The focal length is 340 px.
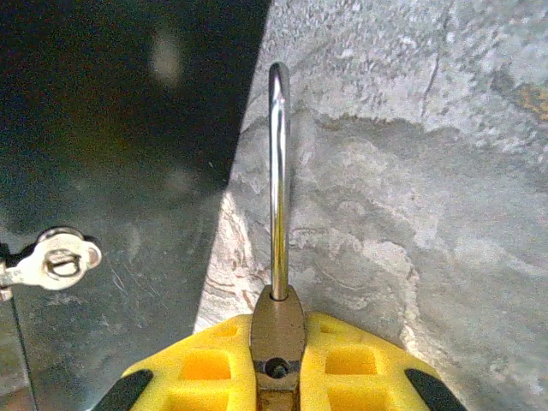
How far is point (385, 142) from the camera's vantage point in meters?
0.07

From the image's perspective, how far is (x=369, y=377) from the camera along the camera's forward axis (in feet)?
0.20

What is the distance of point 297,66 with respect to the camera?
89 mm

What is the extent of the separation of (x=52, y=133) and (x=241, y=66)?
0.06 metres

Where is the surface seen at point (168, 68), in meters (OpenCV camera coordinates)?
(-0.029, -0.038, 0.091)

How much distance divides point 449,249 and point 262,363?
4.4cm

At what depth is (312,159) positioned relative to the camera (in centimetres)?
8.9

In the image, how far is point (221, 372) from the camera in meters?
0.07

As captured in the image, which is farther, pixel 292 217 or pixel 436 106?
pixel 292 217

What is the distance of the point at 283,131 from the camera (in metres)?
0.07

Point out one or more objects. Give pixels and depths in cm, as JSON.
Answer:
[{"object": "marbled table", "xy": [411, 171], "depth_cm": 6.7}, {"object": "padlock", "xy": [276, 317], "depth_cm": 7.9}]

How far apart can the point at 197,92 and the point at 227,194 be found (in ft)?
0.14

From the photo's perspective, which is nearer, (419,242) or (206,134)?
(419,242)

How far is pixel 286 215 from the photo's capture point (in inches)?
2.92

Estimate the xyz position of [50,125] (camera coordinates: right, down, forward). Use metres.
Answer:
(-0.056, -0.020, 0.083)

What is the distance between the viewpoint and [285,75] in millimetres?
73
